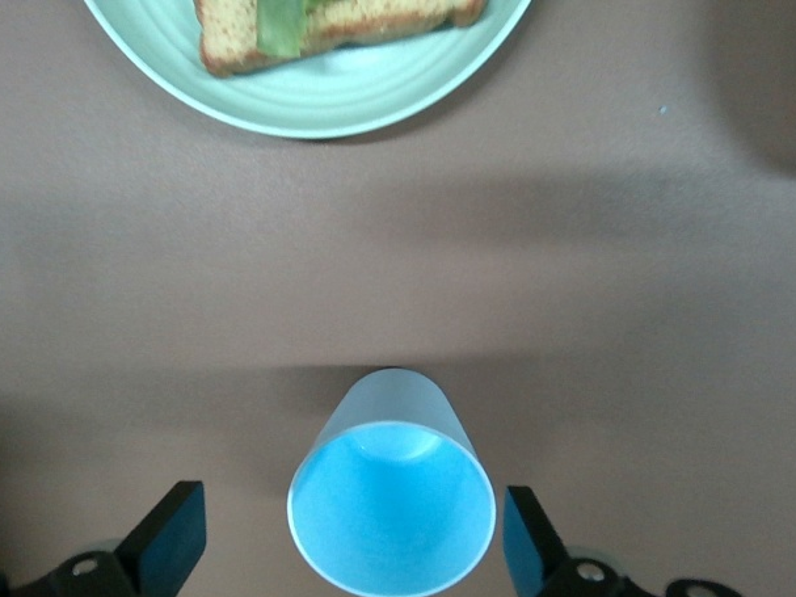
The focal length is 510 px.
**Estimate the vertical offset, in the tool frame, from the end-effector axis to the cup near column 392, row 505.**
down 3.4 cm

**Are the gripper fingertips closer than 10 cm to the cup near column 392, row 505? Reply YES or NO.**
YES

